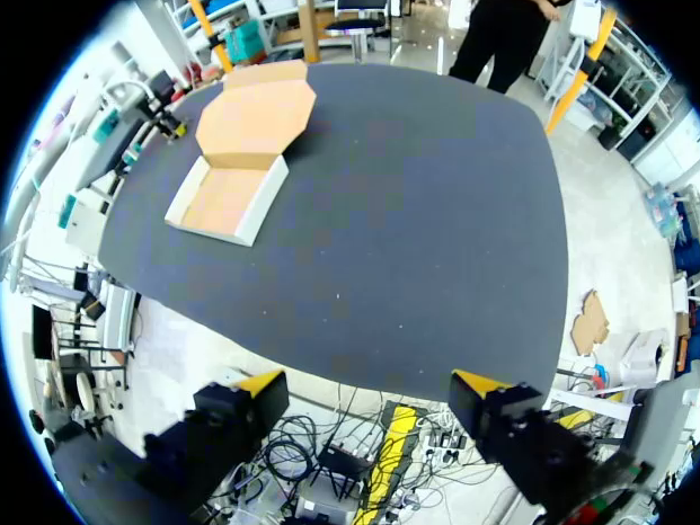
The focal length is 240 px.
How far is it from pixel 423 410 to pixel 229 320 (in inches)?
35.99

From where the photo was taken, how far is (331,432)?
2.603ft

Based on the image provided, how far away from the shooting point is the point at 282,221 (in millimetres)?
336

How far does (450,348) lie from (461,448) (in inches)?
37.54

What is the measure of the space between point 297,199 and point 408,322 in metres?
0.237

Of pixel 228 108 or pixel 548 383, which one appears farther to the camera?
pixel 228 108

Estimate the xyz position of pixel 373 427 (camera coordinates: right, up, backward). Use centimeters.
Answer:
(8.8, -67.7, -79.8)

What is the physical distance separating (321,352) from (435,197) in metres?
0.265

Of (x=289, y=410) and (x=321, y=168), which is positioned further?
(x=289, y=410)

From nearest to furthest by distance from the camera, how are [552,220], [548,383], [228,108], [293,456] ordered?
[548,383]
[552,220]
[228,108]
[293,456]

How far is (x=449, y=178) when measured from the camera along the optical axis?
0.329 meters

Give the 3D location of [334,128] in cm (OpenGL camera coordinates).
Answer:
(-3.2, 24.7, -38.6)

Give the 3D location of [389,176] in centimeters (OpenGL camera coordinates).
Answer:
(5.8, 13.2, -33.9)

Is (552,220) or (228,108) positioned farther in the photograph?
(228,108)

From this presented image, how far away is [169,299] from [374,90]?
0.581 metres

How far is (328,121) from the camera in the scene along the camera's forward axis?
396 millimetres

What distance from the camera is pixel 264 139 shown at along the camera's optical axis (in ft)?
1.055

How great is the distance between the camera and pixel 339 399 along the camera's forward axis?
86.7 centimetres

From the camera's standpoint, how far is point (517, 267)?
0.909ft

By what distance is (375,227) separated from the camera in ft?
1.036

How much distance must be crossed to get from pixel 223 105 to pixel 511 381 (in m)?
0.654

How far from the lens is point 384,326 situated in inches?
10.90

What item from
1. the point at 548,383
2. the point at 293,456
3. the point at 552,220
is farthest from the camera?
the point at 293,456
